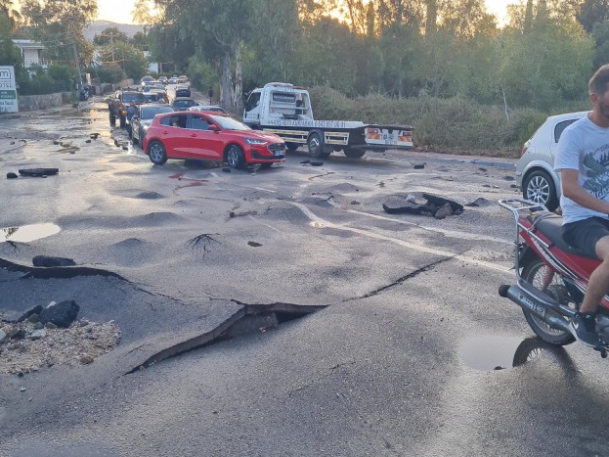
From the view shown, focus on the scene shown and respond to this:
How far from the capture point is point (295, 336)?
5471 mm

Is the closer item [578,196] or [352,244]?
[578,196]

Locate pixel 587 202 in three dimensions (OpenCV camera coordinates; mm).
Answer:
(1908, -178, 4207)

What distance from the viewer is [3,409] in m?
4.34

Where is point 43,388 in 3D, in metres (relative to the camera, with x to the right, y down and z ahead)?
(-1.93, 1.18, 4.65)

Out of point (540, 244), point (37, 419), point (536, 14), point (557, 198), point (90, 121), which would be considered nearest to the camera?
point (37, 419)

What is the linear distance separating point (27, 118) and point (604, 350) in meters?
48.2

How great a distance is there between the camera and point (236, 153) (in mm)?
17972

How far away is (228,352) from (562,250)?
2.77 meters

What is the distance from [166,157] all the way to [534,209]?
14422 mm

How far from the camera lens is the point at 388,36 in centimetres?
4768

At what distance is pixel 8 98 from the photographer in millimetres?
50550

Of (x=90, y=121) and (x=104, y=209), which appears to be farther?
(x=90, y=121)

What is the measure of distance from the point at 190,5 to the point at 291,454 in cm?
3794

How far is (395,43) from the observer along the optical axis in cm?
4776

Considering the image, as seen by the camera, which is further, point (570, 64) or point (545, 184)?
point (570, 64)

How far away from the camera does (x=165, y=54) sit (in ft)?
146

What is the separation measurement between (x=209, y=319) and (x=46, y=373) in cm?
143

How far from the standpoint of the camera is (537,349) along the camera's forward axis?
5130 mm

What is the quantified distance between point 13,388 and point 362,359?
2629mm

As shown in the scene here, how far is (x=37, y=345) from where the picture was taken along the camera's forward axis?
5435mm

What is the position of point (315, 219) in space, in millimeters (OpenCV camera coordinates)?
(184, -150, 10655)

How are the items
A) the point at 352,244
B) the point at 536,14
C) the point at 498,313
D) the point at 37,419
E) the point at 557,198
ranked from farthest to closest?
the point at 536,14 → the point at 557,198 → the point at 352,244 → the point at 498,313 → the point at 37,419
